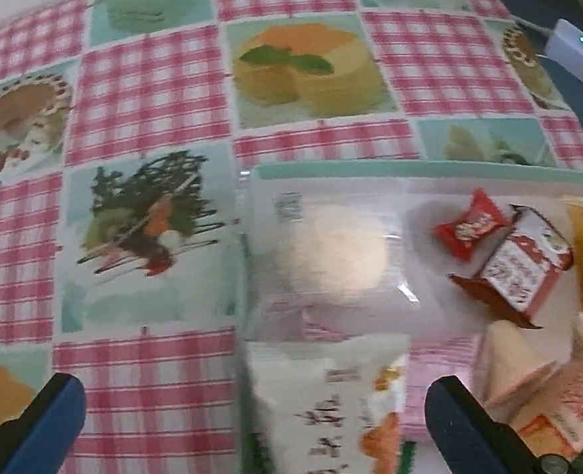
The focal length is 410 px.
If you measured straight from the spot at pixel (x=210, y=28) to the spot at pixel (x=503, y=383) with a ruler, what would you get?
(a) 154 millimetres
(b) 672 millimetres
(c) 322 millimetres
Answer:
(c) 322 millimetres
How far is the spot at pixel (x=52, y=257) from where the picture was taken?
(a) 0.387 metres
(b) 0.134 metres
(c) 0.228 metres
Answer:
(c) 0.228 metres
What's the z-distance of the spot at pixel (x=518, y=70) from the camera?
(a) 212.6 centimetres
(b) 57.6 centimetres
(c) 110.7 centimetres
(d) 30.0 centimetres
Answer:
(d) 30.0 centimetres
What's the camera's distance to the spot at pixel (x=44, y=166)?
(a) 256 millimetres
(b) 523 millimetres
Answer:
(a) 256 millimetres
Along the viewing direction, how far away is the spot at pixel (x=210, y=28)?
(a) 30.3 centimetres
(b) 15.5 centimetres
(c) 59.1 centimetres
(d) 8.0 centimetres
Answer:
(a) 30.3 centimetres
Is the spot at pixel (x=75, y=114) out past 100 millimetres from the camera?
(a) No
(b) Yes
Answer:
(b) Yes
